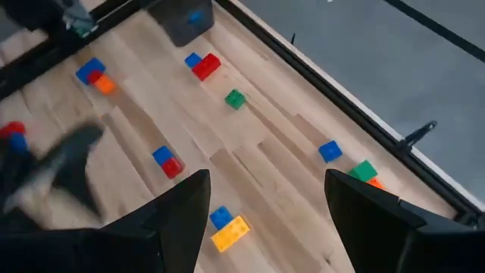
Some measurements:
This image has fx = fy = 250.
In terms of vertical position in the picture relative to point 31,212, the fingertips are further up.
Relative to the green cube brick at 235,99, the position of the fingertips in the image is lower.
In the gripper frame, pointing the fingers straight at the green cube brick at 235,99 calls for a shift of 37 millimetres to the left and 54 millimetres down.
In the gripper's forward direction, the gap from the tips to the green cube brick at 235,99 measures 425 millimetres.
